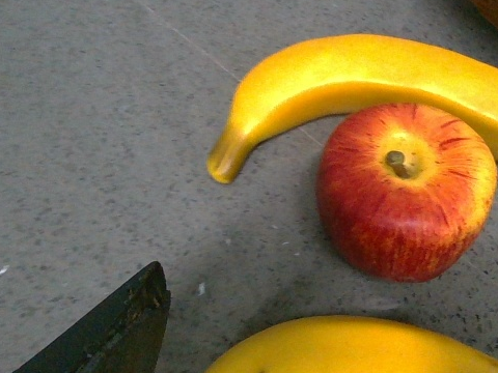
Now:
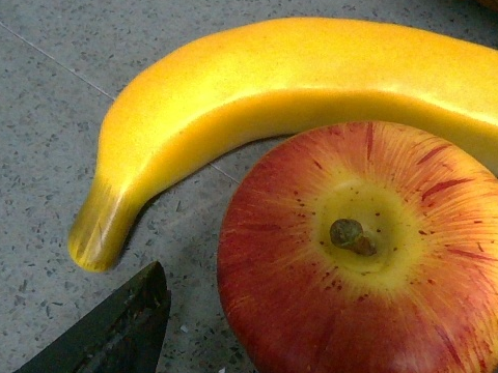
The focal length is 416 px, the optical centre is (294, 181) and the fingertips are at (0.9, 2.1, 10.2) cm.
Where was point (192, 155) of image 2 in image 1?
[291, 118]
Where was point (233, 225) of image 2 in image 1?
[333, 147]
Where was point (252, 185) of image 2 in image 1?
[344, 128]
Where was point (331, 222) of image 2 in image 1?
[387, 152]
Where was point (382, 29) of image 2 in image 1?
[429, 49]
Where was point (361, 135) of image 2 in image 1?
[409, 109]
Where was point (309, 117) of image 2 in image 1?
[372, 101]
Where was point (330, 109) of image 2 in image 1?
[387, 97]
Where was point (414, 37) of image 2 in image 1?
[450, 57]
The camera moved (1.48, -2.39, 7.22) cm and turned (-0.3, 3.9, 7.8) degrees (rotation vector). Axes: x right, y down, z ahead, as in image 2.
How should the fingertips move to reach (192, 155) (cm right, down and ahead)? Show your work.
In image 1: (291, 118)
Lens distortion: small
Corrected for the turn = (291, 118) rotated by (0.3, -3.9, -7.8) degrees = (254, 118)
Parallax in x = 254 - 192 = 62 px
Pixels from centre = 254 - 294 = -40 px
Depth = (focal length * move right - pixels from centre * move ahead) / parallax = (416 * 1.48 - (-40) * 7.22) / 62 = (615.68 - (-288.8)) / 62 = 904.48 / 62 = 14.6 cm
Right of the camera = (x - centre x) * depth / focal length = (192 - 294) * 14.6 / 416 = -3.6 cm
Down from the camera = (y - centre y) * depth / focal length = (155 - 181) * 14.6 / 416 = -0.9 cm
From the fingertips = (right, down, depth) - fingertips = (-3.6, -0.9, 14.6) - (0.9, 2.1, 10.2) = (-4.5, -3.0, 4.4) cm
Between the fingers? no
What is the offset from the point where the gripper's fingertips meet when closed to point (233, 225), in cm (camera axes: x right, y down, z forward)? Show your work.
In image 1: (333, 147)
Lens distortion: small
Corrected for the turn = (333, 147) rotated by (0.3, -3.9, -7.8) degrees = (300, 142)
Parallax in y = 142 - 225 = -83 px
Pixels from centre = 142 - 181 = -39 px
Depth = (focal length * move down - pixels from centre * move ahead) / parallax = (416 * (-2.39) - (-39) * 7.22) / (-83) = (-994.24 - (-281.58)) / (-83) = -712.66 / (-83) = 8.6 cm
Right of the camera = (x - centre x) * depth / focal length = (233 - 294) * 8.6 / 416 = -1.3 cm
Down from the camera = (y - centre y) * depth / focal length = (225 - 181) * 8.6 / 416 = 0.9 cm
From the fingertips = (right, down, depth) - fingertips = (-1.3, 0.9, 8.6) - (0.9, 2.1, 10.2) = (-2.2, -1.2, -1.6) cm
Between the fingers? maybe
